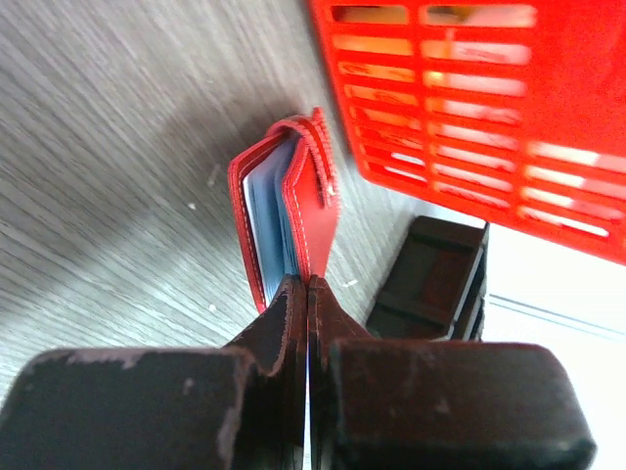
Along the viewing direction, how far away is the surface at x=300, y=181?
The surface at x=300, y=181 sits about 14.5 cm away.
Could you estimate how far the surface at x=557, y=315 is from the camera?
Maybe 90.7 cm.
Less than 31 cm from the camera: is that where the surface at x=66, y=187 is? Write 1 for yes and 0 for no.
1
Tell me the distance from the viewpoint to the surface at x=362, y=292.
It's roughly 35.8 cm from the lens.
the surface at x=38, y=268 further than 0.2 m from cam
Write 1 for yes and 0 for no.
0
